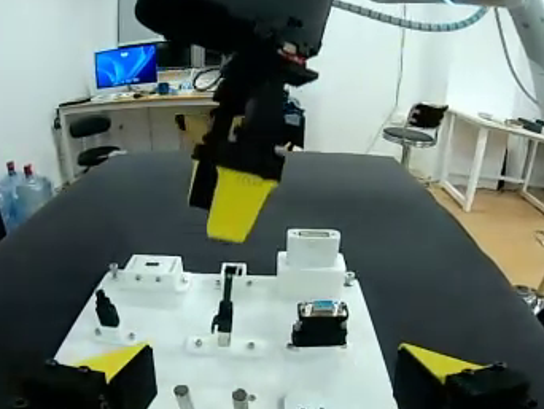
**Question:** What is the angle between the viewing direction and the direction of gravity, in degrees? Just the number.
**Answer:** 67

